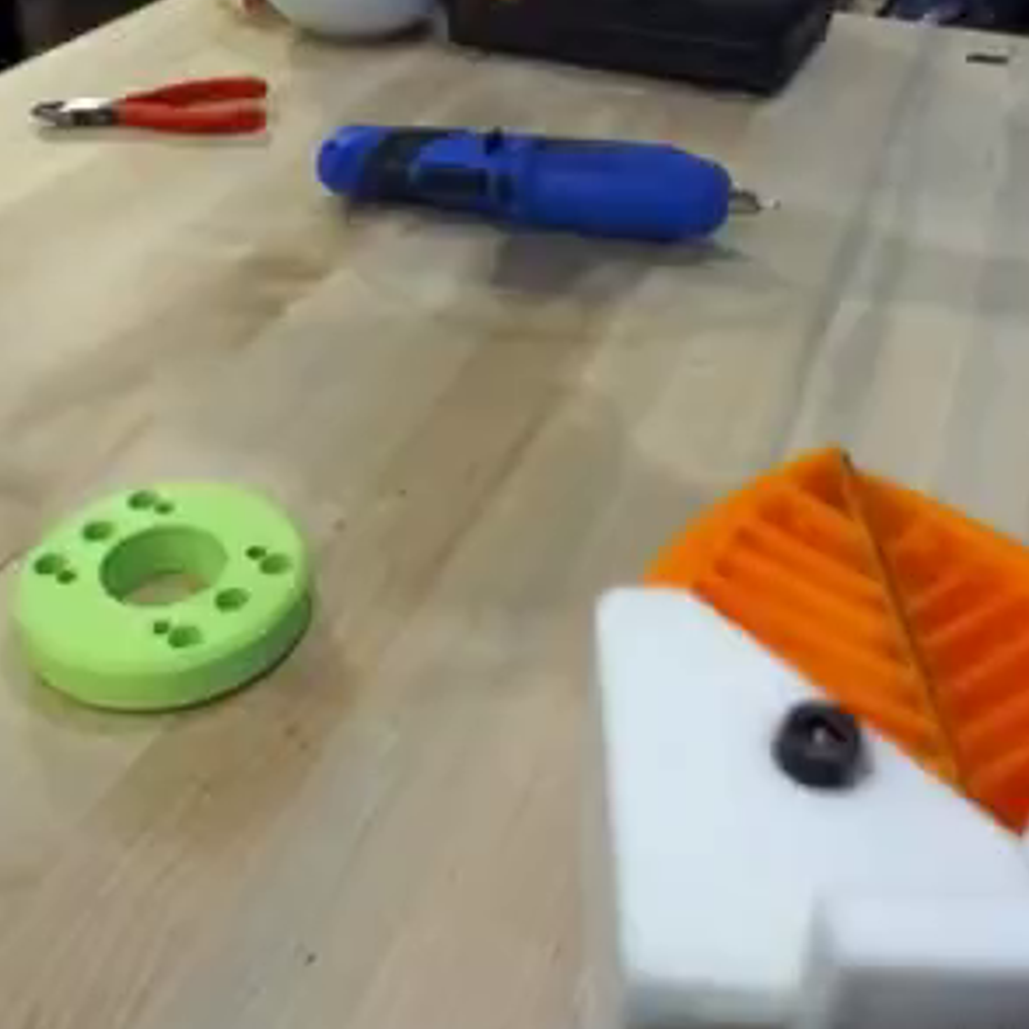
**Question:** Does the screwdriver at x=628, y=190 measure wider than 0.02 m across?
**Answer:** yep

**Question:** Tell me the distance from the viewpoint to the screwdriver at x=628, y=190. Roughly is fine. Answer in a sentence.
**Answer:** Its depth is about 0.60 m.

**Question:** What would you say the width of the green disc at x=169, y=575 is? Roughly is fine. Tell me briefly.
**Answer:** Looks like 0.09 m.

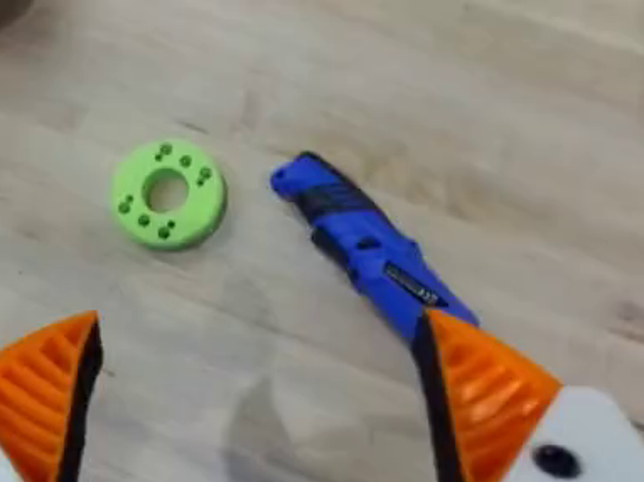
**Question:** Does the green round disc at x=177, y=228 measure wider than 0.04 m across?
**Answer:** yep

**Question:** Tell me the distance from the viewpoint to the green round disc at x=177, y=228. Roughly is fine. Answer in a sentence.
**Answer:** Its depth is about 0.47 m.

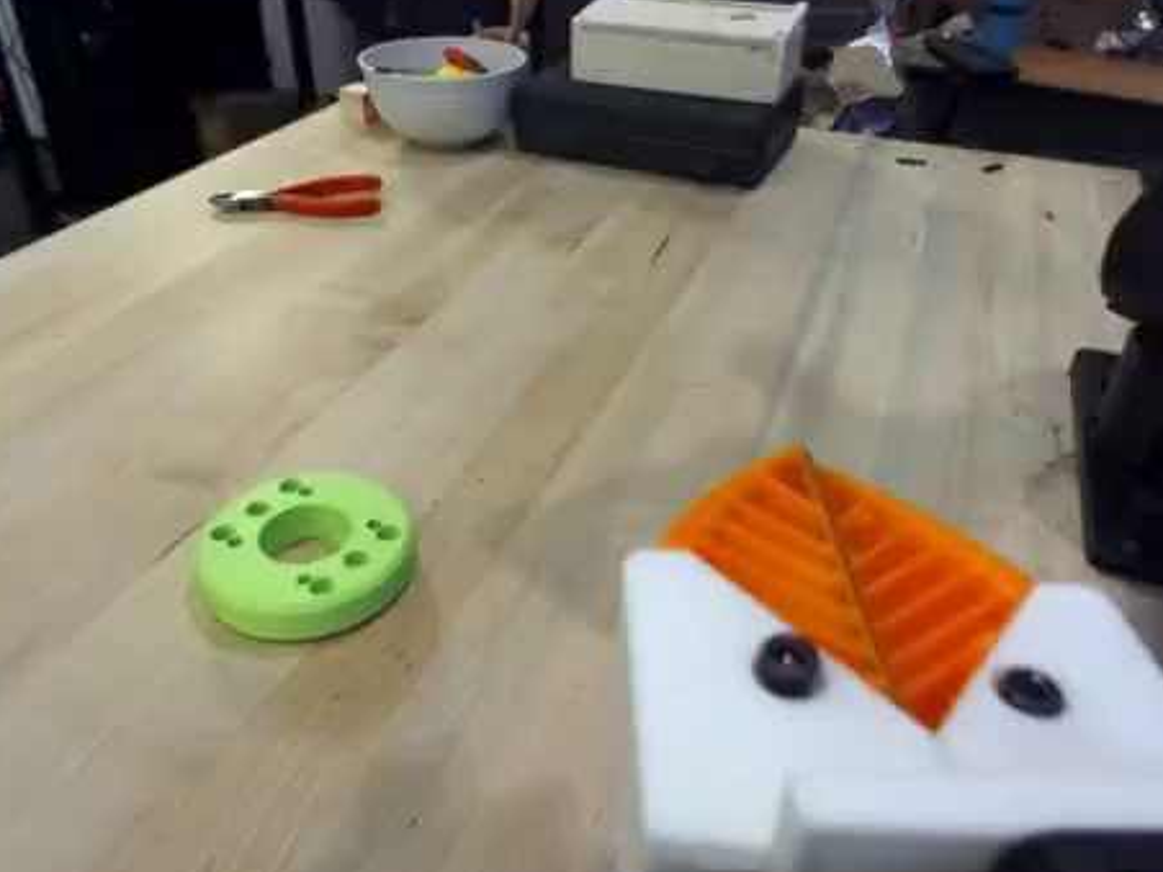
**Question:** Tell me the distance from the viewpoint to the white bowl at x=446, y=114. Roughly is fine. Answer in a sentence.
**Answer:** Its depth is about 0.82 m.

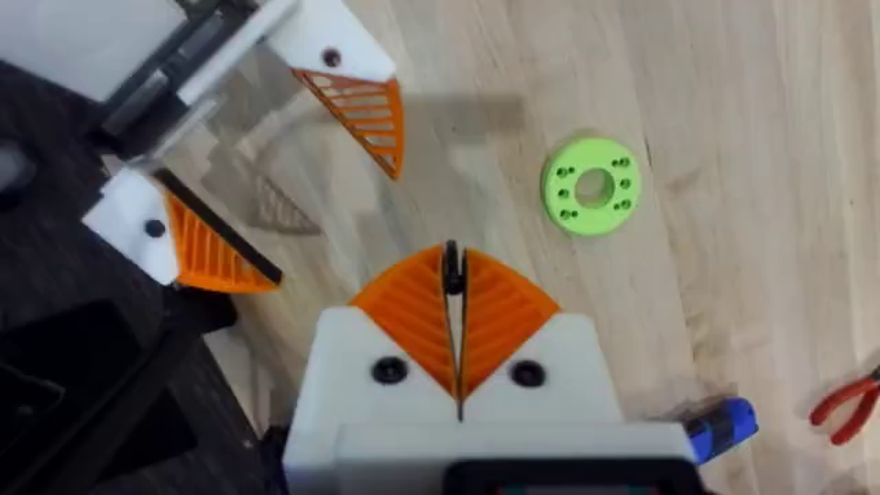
**Question:** Tell me the distance from the viewpoint to the small dark screw at x=389, y=369. Roughly is fine. Answer in a sentence.
**Answer:** Its depth is about 0.14 m.

